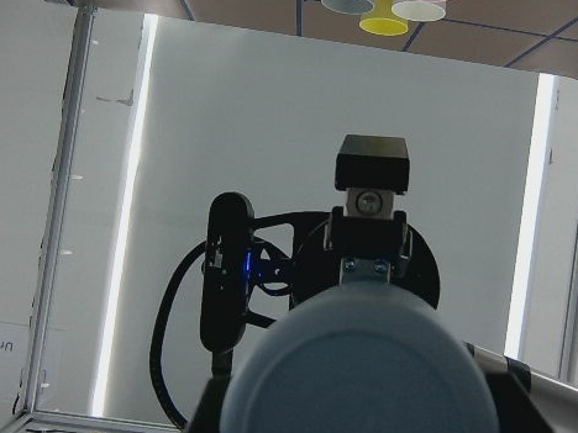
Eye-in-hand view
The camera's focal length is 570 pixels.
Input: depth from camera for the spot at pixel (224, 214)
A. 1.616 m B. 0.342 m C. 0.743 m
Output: B
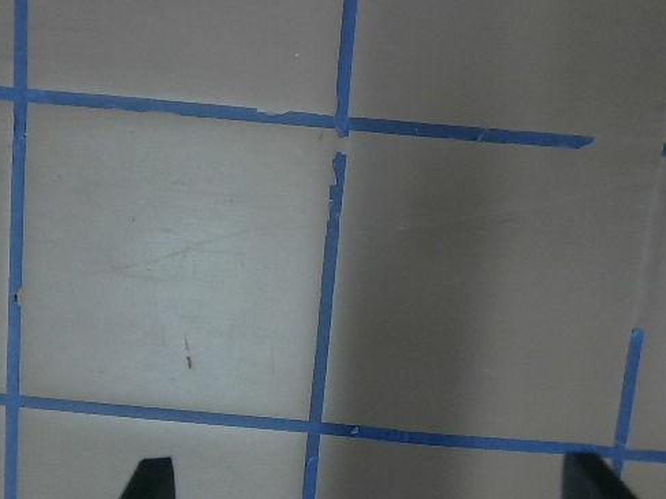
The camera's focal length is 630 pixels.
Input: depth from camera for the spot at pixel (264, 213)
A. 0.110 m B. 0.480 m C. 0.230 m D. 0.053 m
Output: B
